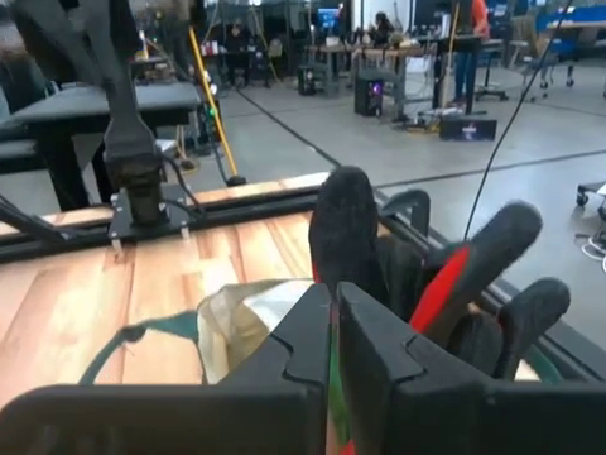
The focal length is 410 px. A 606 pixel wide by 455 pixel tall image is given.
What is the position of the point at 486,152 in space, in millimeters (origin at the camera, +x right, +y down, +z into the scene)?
(1681, -687, 3762)

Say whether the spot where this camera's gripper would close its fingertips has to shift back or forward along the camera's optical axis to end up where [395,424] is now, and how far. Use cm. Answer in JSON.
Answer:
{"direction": "back", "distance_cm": 4.8}

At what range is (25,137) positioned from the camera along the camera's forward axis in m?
1.071

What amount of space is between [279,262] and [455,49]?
4.368m

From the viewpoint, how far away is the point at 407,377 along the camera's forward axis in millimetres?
60

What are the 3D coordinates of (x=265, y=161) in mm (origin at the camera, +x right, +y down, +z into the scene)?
(-349, -617, 3806)

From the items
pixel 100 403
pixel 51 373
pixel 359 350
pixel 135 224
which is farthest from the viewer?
pixel 135 224

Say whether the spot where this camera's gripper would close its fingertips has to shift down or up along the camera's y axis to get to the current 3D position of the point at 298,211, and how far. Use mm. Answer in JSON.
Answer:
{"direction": "up", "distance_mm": 47}

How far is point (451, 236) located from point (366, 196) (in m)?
2.357

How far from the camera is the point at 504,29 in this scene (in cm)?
560.2

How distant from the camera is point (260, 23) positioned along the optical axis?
6.170 m

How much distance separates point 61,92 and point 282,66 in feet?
18.389

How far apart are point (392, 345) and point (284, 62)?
22.529ft

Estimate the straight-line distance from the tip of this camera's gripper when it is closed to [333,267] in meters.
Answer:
0.073

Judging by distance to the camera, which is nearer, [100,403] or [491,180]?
[100,403]

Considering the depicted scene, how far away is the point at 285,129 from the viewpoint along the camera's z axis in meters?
4.884

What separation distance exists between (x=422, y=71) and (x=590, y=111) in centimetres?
201.4

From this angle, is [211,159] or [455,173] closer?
[455,173]

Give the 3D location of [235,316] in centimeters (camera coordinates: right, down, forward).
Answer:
(-4.4, 5.8, 26.6)

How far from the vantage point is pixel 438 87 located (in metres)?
4.531

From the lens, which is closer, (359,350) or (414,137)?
(359,350)

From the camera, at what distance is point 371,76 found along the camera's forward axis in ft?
16.519

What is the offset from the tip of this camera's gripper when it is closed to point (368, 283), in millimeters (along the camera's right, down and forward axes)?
(21, 6, 75)

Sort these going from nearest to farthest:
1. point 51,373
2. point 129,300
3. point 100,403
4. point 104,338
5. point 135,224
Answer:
point 100,403 < point 51,373 < point 104,338 < point 129,300 < point 135,224

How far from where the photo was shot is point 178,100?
42.46 inches

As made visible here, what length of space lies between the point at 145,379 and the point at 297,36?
6.603 meters

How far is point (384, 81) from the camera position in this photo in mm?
4977
